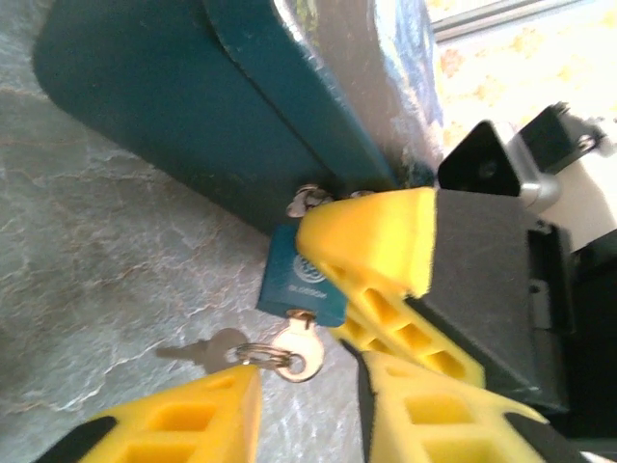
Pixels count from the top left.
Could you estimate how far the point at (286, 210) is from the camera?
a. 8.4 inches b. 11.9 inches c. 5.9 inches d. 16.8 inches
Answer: c
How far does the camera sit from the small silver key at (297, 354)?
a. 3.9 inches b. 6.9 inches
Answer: a
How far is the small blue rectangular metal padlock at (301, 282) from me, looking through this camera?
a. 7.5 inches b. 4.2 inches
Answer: b
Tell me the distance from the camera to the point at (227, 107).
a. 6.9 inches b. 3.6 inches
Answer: b
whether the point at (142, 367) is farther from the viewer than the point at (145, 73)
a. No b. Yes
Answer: b
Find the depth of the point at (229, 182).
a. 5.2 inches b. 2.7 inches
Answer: a
